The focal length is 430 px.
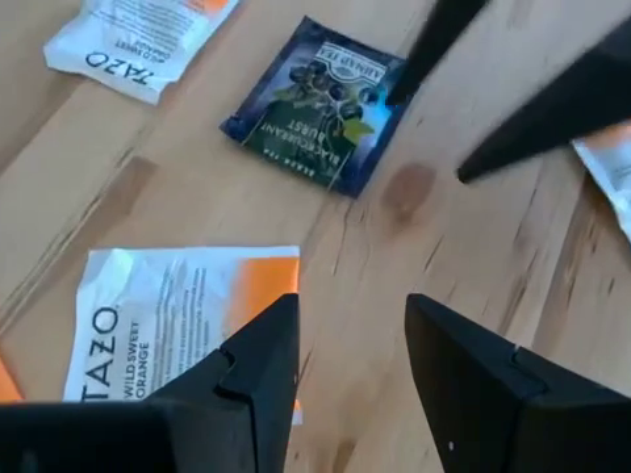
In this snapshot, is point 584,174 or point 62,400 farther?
point 584,174

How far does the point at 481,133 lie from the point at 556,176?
0.119ft

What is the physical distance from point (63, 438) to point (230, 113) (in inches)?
6.73

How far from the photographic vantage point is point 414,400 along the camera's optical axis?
14.8 centimetres

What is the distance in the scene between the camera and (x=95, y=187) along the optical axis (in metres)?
0.176

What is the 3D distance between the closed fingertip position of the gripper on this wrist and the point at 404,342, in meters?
0.055

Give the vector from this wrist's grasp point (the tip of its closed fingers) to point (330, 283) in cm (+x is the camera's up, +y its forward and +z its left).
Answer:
(0.1, 5.4, 0.6)

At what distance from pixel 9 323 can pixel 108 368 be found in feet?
0.141

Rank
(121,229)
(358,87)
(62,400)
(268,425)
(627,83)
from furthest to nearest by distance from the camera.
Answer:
1. (358,87)
2. (121,229)
3. (62,400)
4. (627,83)
5. (268,425)

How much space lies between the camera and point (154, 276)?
161 millimetres

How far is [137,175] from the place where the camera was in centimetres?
17.8

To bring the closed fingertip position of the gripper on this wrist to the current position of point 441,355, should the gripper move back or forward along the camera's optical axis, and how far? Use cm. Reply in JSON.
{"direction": "back", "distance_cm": 2.6}

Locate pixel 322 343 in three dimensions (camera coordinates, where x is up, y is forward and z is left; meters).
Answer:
(-0.039, 0.155, -0.003)

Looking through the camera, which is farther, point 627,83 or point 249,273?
point 249,273

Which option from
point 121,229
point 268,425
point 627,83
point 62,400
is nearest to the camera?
point 268,425

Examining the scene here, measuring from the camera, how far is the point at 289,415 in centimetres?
8.7

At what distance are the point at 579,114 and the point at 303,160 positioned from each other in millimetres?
99

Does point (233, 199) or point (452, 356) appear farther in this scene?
point (233, 199)

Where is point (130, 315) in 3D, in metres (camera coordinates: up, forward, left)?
(-0.029, 0.155, 0.067)

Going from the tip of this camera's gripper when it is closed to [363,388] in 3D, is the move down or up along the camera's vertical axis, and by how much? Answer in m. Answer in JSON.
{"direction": "down", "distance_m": 0.034}

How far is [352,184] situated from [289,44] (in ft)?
0.259

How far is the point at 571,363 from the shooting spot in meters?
0.153

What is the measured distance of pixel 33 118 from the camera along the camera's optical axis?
0.187 metres

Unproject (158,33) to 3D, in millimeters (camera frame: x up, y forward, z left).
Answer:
(95, 199, 74)

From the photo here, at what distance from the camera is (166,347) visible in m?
0.151

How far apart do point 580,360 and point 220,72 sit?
190 millimetres

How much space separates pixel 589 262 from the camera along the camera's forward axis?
0.547 feet
